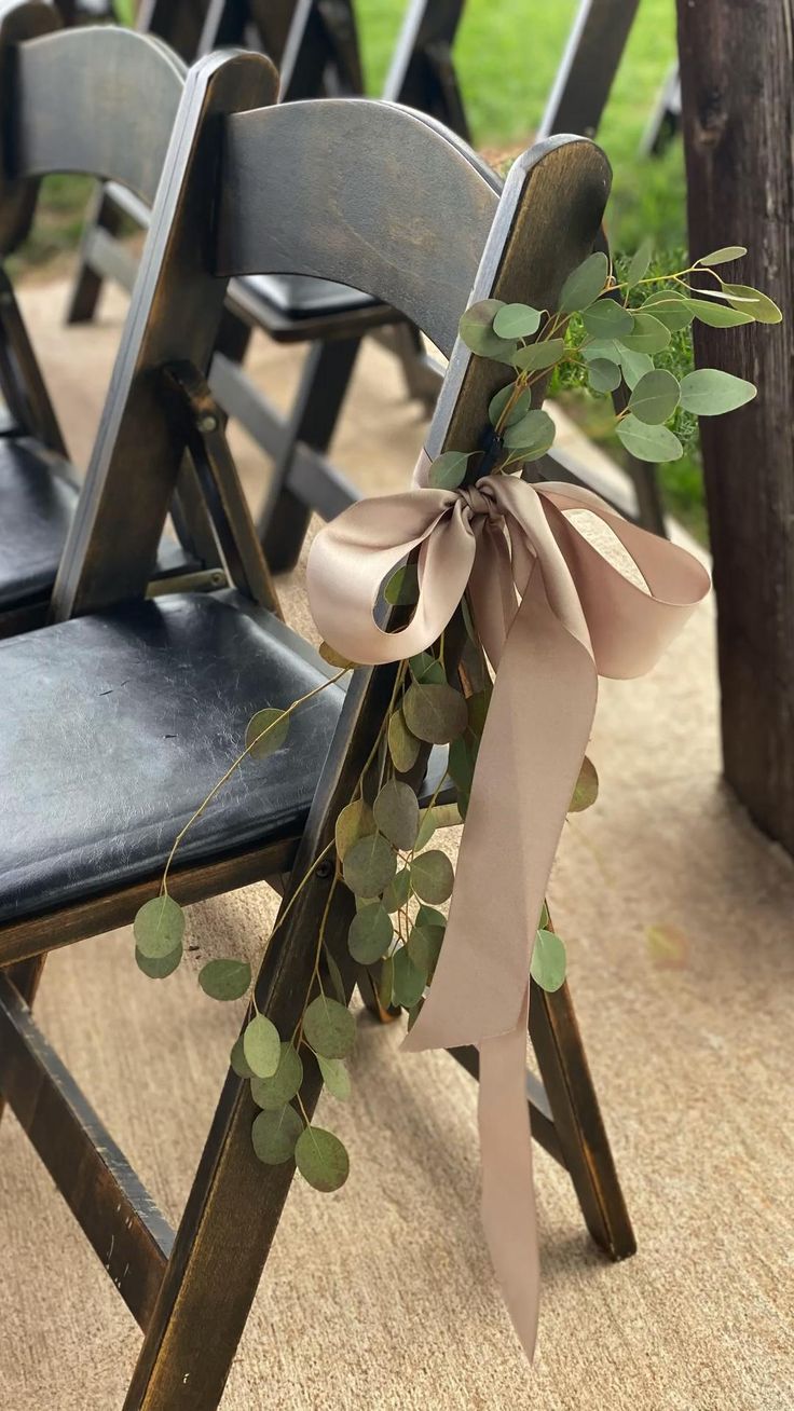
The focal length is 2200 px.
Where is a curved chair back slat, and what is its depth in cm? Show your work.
Position in the image: (356, 204)
Endpoints: (226, 159), (480, 248)
Size in the image = √((480 - 226)² + (248 - 159)²) = 269 px
True size ≈ 16.7 cm
Depth = focal length × true size / size in the image = 2200 × 16.7 / 269 = 136.6 cm
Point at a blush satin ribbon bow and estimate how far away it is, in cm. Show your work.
Position in the image: (519, 756)
Endpoints: (505, 481), (526, 1350)
Size in the image = √((526 - 505)² + (1350 - 481)²) = 869 px
True size ≈ 49.8 cm
Depth = focal length × true size / size in the image = 2200 × 49.8 / 869 = 126.1 cm
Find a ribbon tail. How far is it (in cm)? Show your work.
Position in the image: (509, 1178)
Endpoints: (526, 989), (529, 1356)
Size in the image = √((529 - 526)² + (1356 - 989)²) = 367 px
True size ≈ 23.1 cm
Depth = focal length × true size / size in the image = 2200 × 23.1 / 367 = 138.5 cm
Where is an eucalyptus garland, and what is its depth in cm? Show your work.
Position in the image: (459, 696)
Endpoints: (254, 1148), (649, 251)
Size in the image = √((649 - 254)² + (1148 - 251)²) = 980 px
True size ≈ 57.4 cm
Depth = focal length × true size / size in the image = 2200 × 57.4 / 980 = 128.9 cm
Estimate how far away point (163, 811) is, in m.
1.34
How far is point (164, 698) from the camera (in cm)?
145.3
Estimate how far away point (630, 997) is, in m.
1.87
